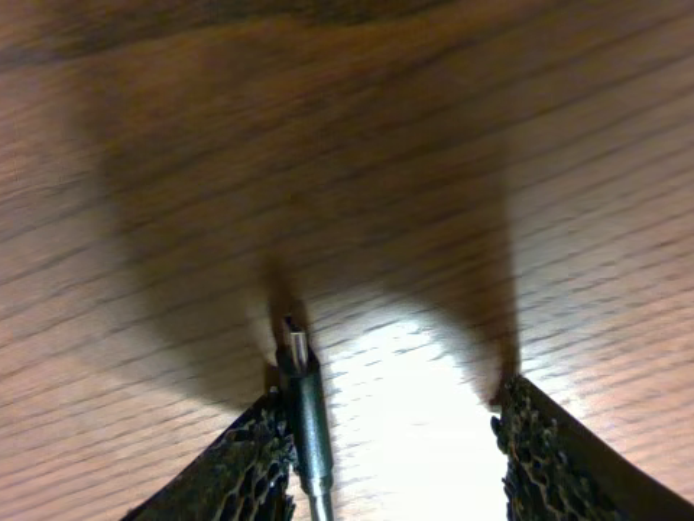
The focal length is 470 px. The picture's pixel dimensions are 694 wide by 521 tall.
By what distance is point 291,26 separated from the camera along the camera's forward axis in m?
0.065

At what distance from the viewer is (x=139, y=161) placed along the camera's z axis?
0.073 meters

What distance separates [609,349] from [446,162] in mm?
50

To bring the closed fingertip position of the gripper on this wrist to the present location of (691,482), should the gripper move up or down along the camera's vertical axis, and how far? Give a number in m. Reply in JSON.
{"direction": "down", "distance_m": 0.018}

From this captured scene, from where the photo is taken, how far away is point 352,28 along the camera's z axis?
6.4cm

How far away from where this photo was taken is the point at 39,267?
81 mm

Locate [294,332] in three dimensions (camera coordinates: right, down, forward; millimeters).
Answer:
(-9, 13, 85)

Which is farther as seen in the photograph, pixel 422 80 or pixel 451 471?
pixel 451 471

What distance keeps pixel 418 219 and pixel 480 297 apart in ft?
0.063

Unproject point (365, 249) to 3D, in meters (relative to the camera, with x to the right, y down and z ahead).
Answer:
(0.003, -0.002, 0.079)

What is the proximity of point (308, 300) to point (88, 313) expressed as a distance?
1.52 inches

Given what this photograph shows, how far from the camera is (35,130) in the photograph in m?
0.071

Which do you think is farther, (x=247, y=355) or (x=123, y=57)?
(x=247, y=355)

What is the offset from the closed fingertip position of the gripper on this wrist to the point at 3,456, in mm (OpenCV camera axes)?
(-76, 6, 6)

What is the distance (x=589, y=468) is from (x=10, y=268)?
0.094 m

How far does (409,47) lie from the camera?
65 millimetres

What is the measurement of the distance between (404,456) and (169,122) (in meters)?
0.079

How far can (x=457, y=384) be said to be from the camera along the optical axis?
92mm

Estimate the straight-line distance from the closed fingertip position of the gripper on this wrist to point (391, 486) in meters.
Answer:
0.019

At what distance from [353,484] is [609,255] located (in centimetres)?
7.2

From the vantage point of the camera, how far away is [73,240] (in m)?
0.079

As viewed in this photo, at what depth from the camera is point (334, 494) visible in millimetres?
106

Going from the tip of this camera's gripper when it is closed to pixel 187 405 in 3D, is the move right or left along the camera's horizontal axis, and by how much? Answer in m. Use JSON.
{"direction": "left", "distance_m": 0.038}

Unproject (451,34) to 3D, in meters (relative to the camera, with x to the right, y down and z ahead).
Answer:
(0.015, -0.032, 0.064)
